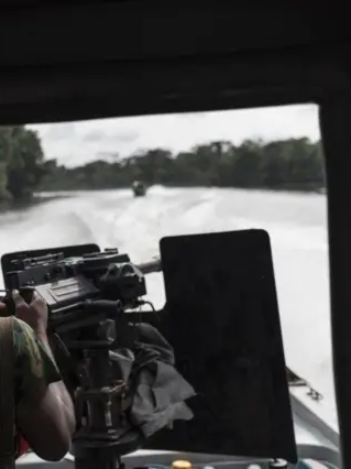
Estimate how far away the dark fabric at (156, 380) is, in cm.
207.0
